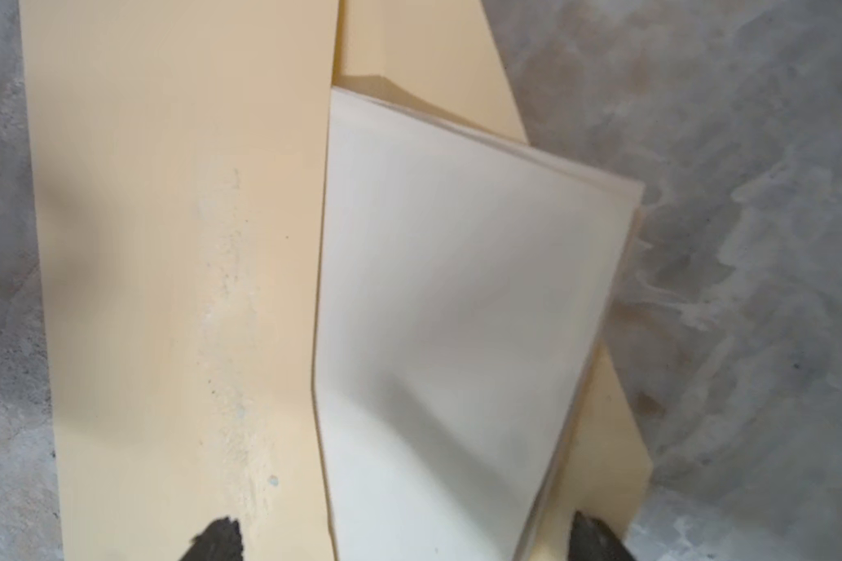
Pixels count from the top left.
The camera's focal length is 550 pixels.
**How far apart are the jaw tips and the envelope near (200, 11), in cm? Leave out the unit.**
12.1

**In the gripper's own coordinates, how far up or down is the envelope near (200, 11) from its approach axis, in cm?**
7.3 up

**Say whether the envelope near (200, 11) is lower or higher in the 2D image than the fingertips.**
higher

